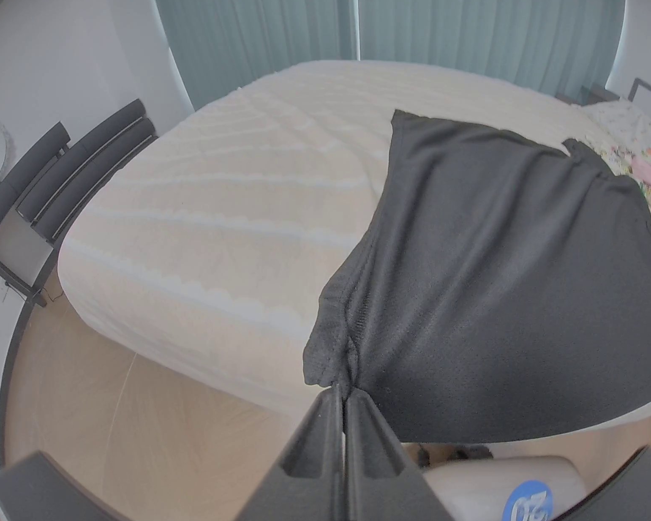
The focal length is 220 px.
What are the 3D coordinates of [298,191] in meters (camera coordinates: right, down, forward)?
(-0.029, -0.072, 0.226)

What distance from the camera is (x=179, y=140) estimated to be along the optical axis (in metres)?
0.412

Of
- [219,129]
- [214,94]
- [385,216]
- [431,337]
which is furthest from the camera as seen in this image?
[214,94]

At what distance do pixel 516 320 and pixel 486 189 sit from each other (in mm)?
132

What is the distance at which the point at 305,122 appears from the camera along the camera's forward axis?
0.342 meters

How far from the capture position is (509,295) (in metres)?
0.124

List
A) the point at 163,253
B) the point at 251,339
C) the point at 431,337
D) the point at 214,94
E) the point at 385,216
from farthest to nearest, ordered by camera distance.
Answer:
the point at 214,94
the point at 163,253
the point at 385,216
the point at 251,339
the point at 431,337

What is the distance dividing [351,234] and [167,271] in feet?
0.574

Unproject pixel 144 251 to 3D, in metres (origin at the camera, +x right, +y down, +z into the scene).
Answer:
(-0.201, -0.014, 0.206)

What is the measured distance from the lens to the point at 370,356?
0.112 metres

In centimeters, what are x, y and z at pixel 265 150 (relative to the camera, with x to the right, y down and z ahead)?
(-8.7, -15.9, 29.8)

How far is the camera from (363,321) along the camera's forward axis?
4.91 inches

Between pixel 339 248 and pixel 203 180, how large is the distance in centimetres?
22.9

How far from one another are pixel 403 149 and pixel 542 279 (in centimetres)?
19.4

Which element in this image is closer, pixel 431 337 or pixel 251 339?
pixel 431 337

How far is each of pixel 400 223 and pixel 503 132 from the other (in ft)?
0.914

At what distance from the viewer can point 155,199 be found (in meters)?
0.269

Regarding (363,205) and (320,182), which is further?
(320,182)

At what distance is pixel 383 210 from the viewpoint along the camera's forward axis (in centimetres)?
17.5

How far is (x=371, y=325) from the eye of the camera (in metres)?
0.124

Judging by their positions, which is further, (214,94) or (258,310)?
(214,94)

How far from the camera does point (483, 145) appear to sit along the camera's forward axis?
0.227 meters
